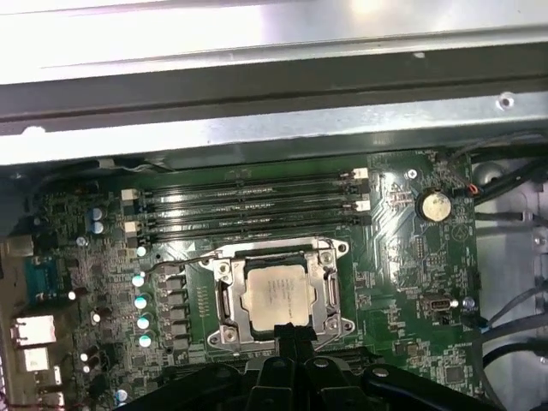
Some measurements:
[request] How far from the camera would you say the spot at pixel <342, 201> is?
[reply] 9.2 inches.
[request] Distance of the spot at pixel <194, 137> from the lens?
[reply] 3.3 inches.
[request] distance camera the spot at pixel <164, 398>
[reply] 3.7 inches.
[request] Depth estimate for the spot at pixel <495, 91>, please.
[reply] 3.4 inches.
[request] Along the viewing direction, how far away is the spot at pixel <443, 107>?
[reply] 3.4 inches.
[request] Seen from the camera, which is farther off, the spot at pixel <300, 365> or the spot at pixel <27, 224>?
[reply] The spot at pixel <27, 224>.
